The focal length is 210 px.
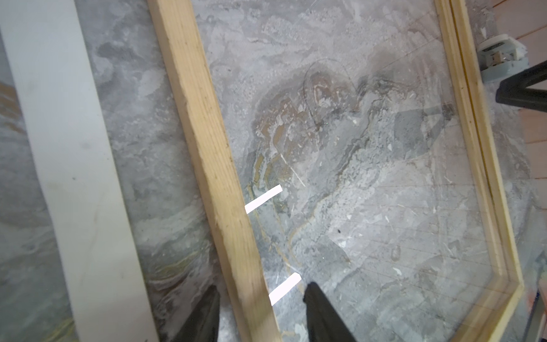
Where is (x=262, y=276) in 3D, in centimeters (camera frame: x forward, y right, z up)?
(10.2, -0.6, -4.9)

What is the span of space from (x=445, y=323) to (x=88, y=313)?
0.941 feet

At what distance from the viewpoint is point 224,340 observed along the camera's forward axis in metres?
0.105

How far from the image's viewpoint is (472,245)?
254 mm

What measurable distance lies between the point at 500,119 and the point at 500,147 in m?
0.043

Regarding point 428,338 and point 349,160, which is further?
point 428,338

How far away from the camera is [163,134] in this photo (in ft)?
0.327

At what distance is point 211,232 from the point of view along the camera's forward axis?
105 millimetres

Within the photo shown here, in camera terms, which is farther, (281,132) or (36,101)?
(281,132)

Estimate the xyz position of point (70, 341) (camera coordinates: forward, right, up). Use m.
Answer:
(0.076, -0.079, -0.062)

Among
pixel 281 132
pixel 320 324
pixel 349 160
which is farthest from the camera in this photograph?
pixel 349 160

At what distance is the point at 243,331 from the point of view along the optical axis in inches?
3.95

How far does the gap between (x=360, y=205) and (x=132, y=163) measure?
153 millimetres

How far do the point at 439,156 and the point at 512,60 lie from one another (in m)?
0.187

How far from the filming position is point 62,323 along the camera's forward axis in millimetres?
75

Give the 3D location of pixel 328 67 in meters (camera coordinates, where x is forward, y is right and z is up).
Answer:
(0.162, 0.041, 0.072)

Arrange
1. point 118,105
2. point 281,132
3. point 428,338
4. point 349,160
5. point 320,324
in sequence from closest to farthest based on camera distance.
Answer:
point 320,324
point 118,105
point 281,132
point 349,160
point 428,338

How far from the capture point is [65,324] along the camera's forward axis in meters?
0.076

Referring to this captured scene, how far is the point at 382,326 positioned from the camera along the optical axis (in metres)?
0.166

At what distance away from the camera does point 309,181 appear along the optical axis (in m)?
0.142

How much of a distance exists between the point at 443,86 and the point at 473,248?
17.8 centimetres

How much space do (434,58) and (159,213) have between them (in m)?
0.312

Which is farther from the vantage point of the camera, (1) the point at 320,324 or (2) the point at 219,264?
(2) the point at 219,264
